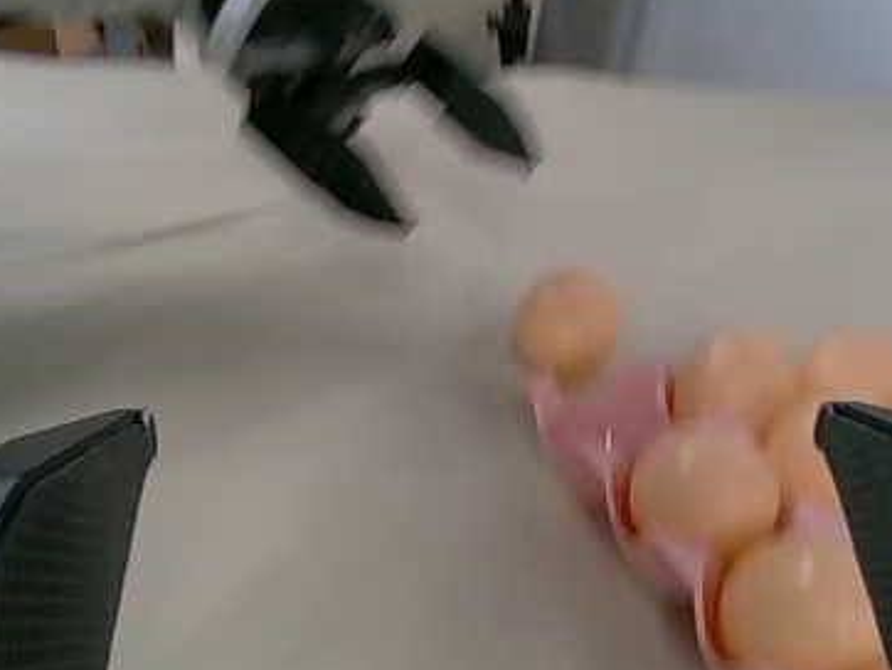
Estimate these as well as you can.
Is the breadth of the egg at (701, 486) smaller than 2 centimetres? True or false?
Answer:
false
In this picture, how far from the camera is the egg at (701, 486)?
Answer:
About 26.4 centimetres from the camera.
